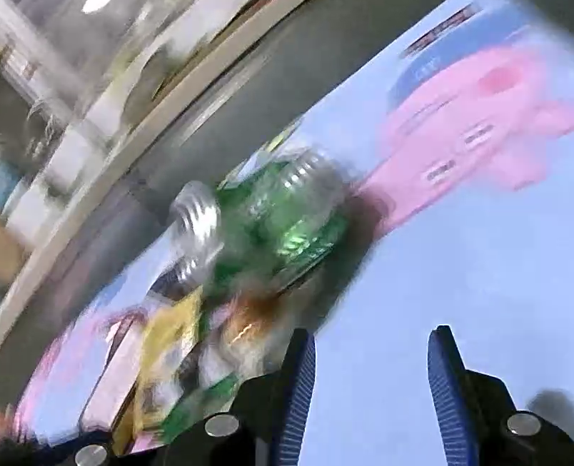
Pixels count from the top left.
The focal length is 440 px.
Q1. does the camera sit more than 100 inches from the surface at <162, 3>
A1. no

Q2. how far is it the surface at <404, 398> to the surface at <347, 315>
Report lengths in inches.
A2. 2.7

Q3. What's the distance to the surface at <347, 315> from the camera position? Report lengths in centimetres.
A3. 23.5

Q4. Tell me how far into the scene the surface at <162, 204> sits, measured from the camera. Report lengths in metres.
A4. 0.893

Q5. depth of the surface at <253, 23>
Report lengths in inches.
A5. 31.2

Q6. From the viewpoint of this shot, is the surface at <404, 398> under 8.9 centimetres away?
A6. no

